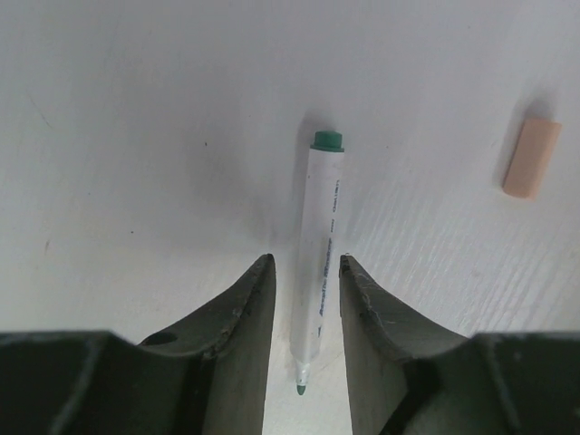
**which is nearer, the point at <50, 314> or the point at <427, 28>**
the point at <427, 28>

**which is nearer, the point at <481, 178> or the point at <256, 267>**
the point at <256, 267>

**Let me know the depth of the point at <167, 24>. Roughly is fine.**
139 millimetres

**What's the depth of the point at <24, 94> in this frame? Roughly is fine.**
144 millimetres

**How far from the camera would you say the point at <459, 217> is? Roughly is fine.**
155 millimetres

